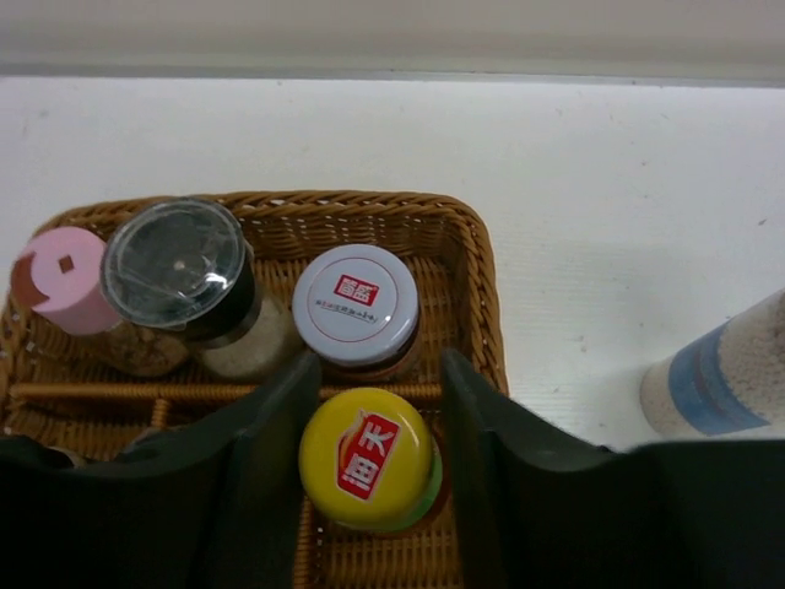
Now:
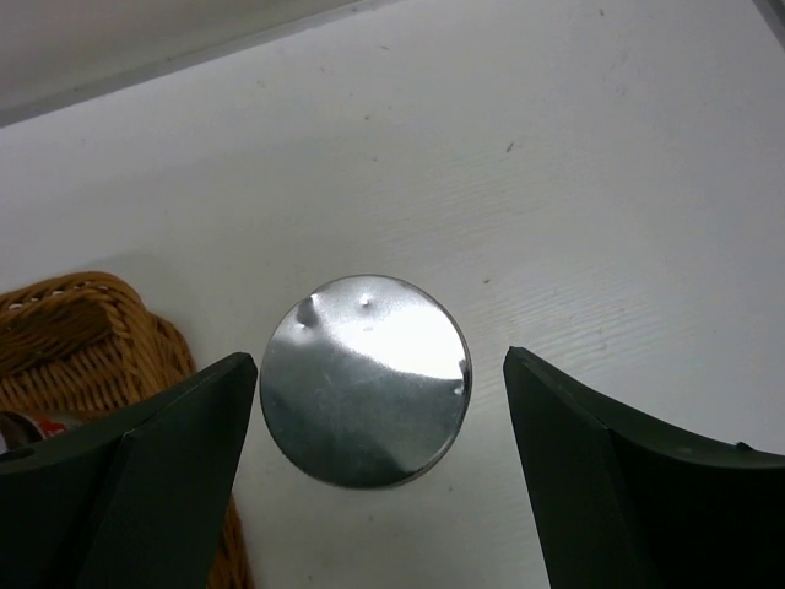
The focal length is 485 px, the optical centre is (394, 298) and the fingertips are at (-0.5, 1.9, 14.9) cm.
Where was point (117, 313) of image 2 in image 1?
[470, 232]
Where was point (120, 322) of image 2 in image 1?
[472, 239]
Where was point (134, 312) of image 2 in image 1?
[483, 235]
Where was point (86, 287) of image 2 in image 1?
[445, 206]
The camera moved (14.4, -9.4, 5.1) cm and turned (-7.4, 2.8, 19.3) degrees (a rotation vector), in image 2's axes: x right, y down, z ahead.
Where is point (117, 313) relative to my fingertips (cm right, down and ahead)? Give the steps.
Match in image 1: (470, 232)
Lens distortion: small
With the camera's turn undone = (470, 232) rotated by (7.4, -2.8, -19.3) degrees = (411, 150)
Shift in x = 411 - 117 = 294 px
Pixels from centre = 411 - 394 = 17 px
Depth = (focal length * move right - pixels from centre * move ahead) / shift = (485 * 14.4 - 17 * 5.1) / 294 = (6984 - 86.7) / 294 = 6897.3 / 294 = 23.5 cm
Right of the camera ~ -13.7 cm
Down from the camera ~ 0.7 cm
Offset = (right, down, depth) - fingertips = (-13.7, 0.7, 23.5) - (-0.5, 1.9, 14.9) = (-13.2, -1.2, 8.6) cm
Would closing now pinch that exact spot? no
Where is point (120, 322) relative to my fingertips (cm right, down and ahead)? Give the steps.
Match in image 1: (472, 239)
Lens distortion: small
With the camera's turn undone = (472, 239) rotated by (7.4, -2.8, -19.3) degrees = (415, 156)
Shift in x = 415 - 120 = 295 px
Pixels from centre = 415 - 394 = 21 px
Depth = (focal length * move right - pixels from centre * move ahead) / shift = (485 * 14.4 - 21 * 5.1) / 295 = (6984 - 107.1) / 295 = 6876.9 / 295 = 23.3 cm
Right of the camera = (x - centre x) * depth / focal length = (120 - 394) * 23.3 / 485 = -13.2 cm
Down from the camera = (y - centre y) * depth / focal length = (322 - 298) * 23.3 / 485 = 1.2 cm
Offset = (right, down, depth) - fingertips = (-13.2, 1.2, 23.3) - (-0.5, 1.9, 14.9) = (-12.7, -0.7, 8.4) cm
Would closing now pinch that exact spot? no
